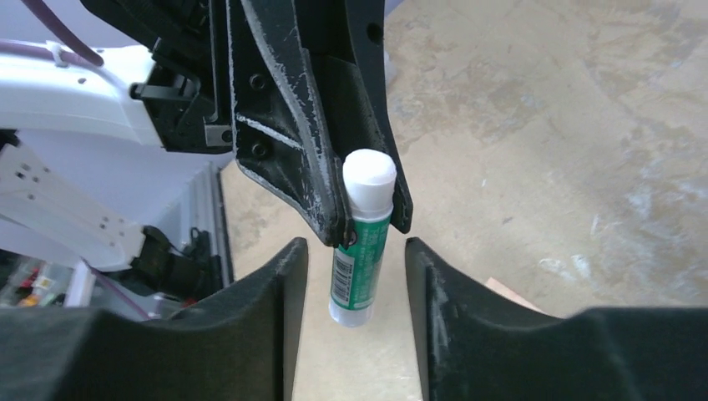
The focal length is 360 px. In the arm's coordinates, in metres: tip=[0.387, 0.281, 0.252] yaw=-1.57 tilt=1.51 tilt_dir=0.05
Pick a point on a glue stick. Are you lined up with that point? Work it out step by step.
Glue stick: at (370, 167)
Where the gripper would land, going straight down: (509, 382)
Offset right in the image ≈ 0.031 m, ignoring height (the point only appears left of the landing spot because of the viewpoint)
Offset up in the image ≈ 0.009 m
Image right, in the arm's axes = (cos(yaw), sin(yaw)) = (cos(-1.57), sin(-1.57)) = (0.001, -1.000)
Image up, in the arm's axes = (-sin(yaw), cos(yaw)) = (1.000, 0.001)
Move = offset right * image right + offset up * image up = 0.031 * (0.001, -1.000) + 0.009 * (1.000, 0.001) = (0.009, -0.031) m
Goal = tip + move = (0.387, 0.281) + (0.009, -0.031) = (0.396, 0.250) m
Length of the move = sqrt(0.009^2 + (-0.031)^2) = 0.032 m
Lined up (within 0.02 m)? 0.032 >= 0.02, so no
